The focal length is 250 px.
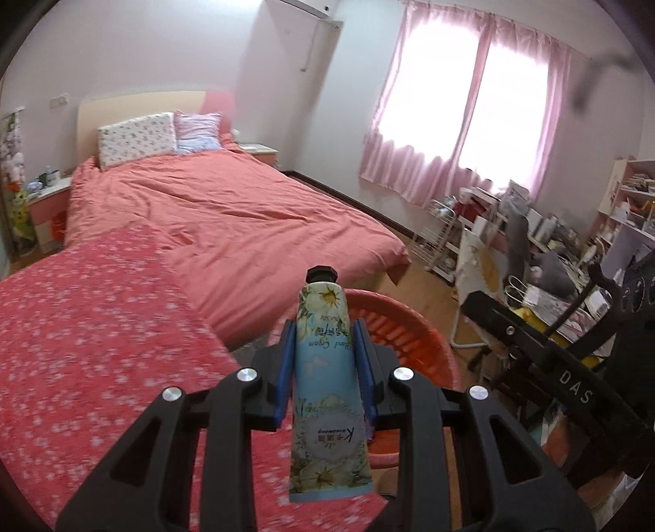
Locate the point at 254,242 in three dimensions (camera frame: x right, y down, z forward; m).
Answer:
(-0.257, -0.090, 0.868)

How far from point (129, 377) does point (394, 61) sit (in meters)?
2.811

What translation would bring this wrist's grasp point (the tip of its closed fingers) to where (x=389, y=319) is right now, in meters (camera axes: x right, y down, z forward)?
(0.104, 0.052, 0.278)

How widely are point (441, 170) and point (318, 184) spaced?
150.2 centimetres

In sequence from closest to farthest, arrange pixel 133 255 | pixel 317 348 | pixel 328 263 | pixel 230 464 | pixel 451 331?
pixel 230 464 < pixel 317 348 < pixel 133 255 < pixel 328 263 < pixel 451 331

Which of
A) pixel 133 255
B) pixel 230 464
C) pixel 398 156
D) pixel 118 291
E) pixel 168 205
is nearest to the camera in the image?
pixel 230 464

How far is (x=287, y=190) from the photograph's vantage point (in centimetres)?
138.1

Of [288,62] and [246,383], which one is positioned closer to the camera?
[246,383]

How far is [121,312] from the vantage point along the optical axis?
23.4 centimetres

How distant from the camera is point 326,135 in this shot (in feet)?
8.645

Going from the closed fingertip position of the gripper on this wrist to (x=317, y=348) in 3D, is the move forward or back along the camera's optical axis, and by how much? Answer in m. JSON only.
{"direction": "back", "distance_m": 0.026}

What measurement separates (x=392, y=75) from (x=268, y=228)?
2.130 m

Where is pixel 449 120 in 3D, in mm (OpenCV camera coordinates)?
(1072, -1288, 1743)

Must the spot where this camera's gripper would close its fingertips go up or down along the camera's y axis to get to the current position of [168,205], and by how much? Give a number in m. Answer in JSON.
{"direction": "up", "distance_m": 0.322}

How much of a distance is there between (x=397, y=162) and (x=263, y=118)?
58.44 inches

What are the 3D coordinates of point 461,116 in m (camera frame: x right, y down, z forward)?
(1.157, -1.309, 1.652)

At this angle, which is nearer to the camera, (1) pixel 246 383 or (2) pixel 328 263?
(1) pixel 246 383

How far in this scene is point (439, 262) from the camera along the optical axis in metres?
1.988

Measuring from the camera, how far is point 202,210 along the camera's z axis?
993mm

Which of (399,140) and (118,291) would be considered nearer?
(118,291)

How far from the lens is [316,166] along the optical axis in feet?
9.408

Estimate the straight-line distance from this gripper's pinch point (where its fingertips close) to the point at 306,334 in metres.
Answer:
0.022

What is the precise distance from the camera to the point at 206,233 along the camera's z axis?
85.3 cm

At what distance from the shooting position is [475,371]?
1.135 metres

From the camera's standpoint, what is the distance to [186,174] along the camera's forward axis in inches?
50.78

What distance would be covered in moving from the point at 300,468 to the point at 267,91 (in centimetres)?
288.1

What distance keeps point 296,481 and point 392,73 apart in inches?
108.29
